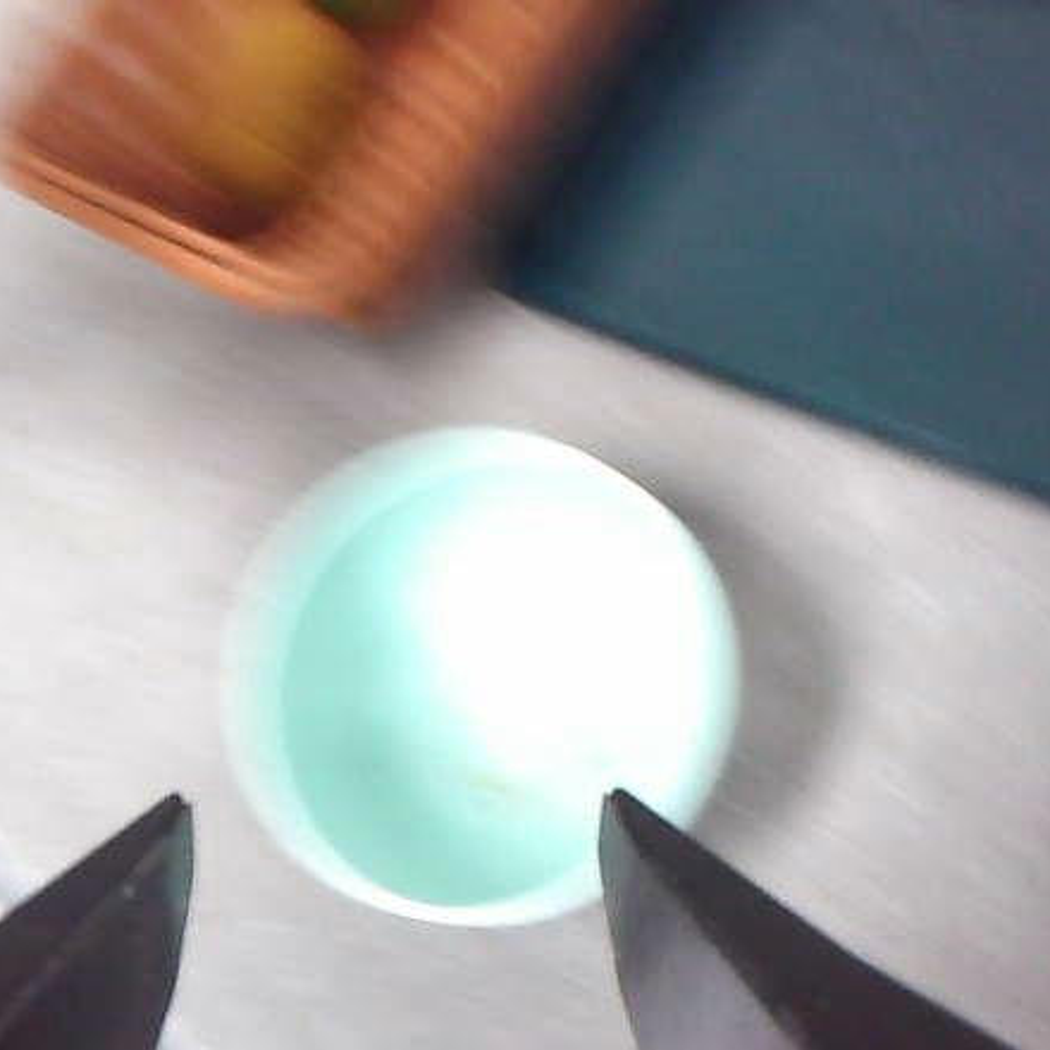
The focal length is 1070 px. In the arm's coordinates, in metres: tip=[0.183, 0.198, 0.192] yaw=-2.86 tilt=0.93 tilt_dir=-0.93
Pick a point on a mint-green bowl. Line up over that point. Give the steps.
Mint-green bowl: at (480, 638)
Where the gripper would land: (690, 992)
Gap right in the picture ≈ -0.048 m
Gap up in the picture ≈ 0.099 m
Picture right, in the arm's axes = (cos(yaw), sin(yaw)) = (cos(-2.86), sin(-2.86)) = (-0.961, -0.278)
Picture up, in the arm's axes = (-sin(yaw), cos(yaw)) = (0.278, -0.961)
Move = gap right * picture right + gap up * picture up = -0.048 * (-0.961, -0.278) + 0.099 * (0.278, -0.961) = (0.074, -0.082) m
Goal = tip + move = (0.183, 0.198) + (0.074, -0.082) = (0.257, 0.116) m
Distance to move = sqrt(0.074^2 + (-0.082)^2) = 0.110 m
Lined up before moving (within 0.02 m)? 0.110 >= 0.02, so no
